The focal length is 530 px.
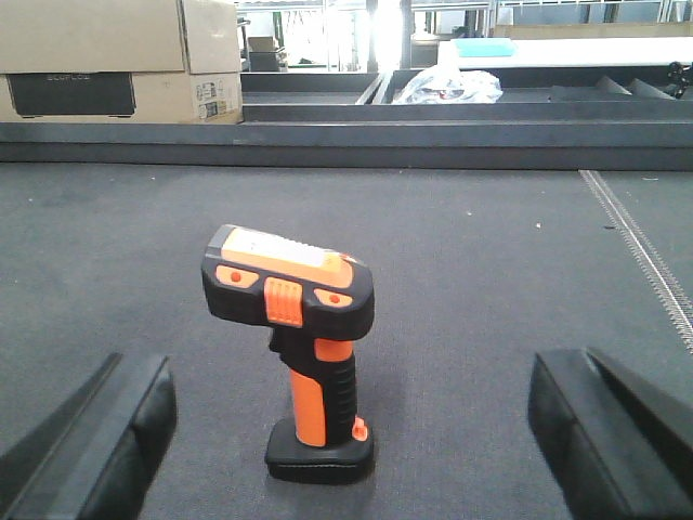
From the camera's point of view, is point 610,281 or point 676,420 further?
point 610,281

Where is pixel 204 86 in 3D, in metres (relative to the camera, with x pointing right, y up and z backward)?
(-0.270, 0.301, -1.025)

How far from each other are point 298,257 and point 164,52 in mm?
770

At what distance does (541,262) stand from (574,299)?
0.251ft

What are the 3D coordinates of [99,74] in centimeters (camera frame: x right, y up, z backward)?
(-44.3, 30.5, -97.1)

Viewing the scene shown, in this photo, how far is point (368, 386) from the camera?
1.548 feet

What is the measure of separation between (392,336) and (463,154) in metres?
0.469

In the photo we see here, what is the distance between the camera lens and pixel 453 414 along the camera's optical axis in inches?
17.33

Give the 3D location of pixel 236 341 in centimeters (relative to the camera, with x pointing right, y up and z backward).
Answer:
(-10.9, -9.7, -53.5)

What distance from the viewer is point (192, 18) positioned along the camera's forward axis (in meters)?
0.948

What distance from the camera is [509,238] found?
694 millimetres

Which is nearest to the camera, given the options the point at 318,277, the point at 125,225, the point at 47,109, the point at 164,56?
the point at 318,277

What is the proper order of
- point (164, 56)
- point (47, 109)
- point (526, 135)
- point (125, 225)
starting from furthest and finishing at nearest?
point (47, 109) → point (164, 56) → point (526, 135) → point (125, 225)

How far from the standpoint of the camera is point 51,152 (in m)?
1.029

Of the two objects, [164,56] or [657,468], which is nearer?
[657,468]

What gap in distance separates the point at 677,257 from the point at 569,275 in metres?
0.137

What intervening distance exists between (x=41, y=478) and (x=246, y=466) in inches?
14.07

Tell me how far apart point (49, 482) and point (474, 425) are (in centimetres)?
39.8

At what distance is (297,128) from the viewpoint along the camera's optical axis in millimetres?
921

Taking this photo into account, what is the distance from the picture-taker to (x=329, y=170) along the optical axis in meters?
0.931

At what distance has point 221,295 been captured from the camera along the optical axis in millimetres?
298

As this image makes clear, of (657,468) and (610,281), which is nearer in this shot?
(657,468)

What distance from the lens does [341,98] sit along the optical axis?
1.716m
